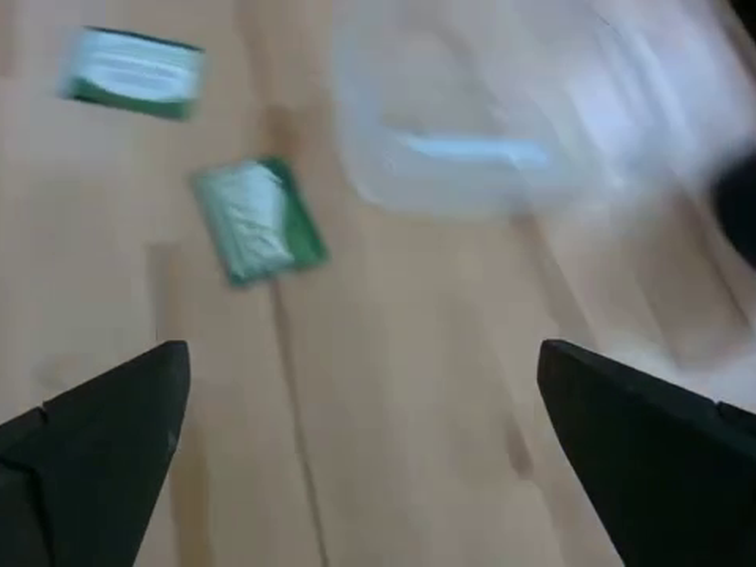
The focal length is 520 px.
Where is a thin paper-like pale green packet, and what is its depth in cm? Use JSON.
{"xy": [134, 71], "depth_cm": 22.1}
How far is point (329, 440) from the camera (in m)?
0.18
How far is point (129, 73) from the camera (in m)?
0.22
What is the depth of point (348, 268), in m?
0.21
